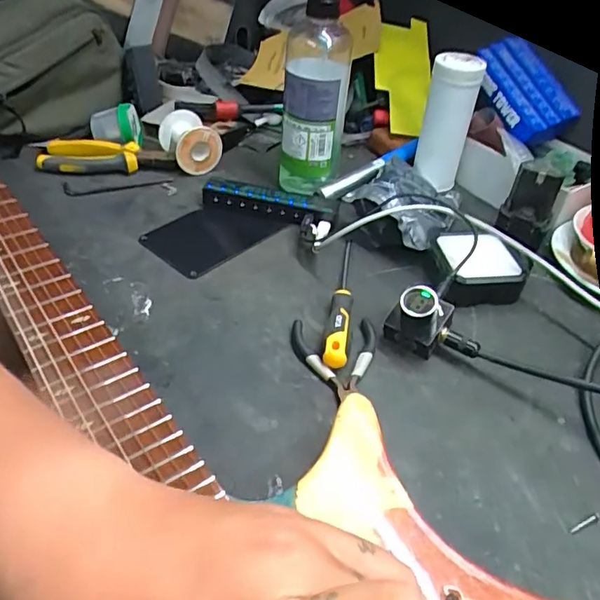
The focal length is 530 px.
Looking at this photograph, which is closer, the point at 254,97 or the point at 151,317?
the point at 151,317

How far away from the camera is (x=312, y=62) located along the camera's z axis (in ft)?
1.67

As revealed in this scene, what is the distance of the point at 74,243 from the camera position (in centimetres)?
49.7

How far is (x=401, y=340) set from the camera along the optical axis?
416 millimetres

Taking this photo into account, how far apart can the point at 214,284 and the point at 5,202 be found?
19.1 centimetres

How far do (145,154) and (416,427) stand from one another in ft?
1.43

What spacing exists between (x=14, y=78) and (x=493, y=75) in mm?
505

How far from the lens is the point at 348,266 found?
0.49 metres

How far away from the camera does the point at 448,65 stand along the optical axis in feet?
1.69

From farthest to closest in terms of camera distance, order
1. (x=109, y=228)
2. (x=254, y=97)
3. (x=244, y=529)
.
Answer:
(x=254, y=97)
(x=109, y=228)
(x=244, y=529)

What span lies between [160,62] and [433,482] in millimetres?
604

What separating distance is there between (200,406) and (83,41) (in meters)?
0.50

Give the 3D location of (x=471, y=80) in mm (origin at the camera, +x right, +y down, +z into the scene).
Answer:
(166, -212, 514)

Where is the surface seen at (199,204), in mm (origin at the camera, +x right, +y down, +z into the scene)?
(-103, -98, 543)

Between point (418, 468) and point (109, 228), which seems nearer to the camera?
point (418, 468)

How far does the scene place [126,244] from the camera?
0.50 meters

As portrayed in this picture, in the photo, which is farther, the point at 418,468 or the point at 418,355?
the point at 418,355

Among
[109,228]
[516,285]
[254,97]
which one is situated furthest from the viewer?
[254,97]

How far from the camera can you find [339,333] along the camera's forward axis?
1.288 ft

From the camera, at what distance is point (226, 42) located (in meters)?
0.76

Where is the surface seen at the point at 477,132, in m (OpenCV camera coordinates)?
(0.188, -0.177, 0.563)

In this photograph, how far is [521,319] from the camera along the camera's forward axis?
454 millimetres

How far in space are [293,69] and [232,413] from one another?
331mm
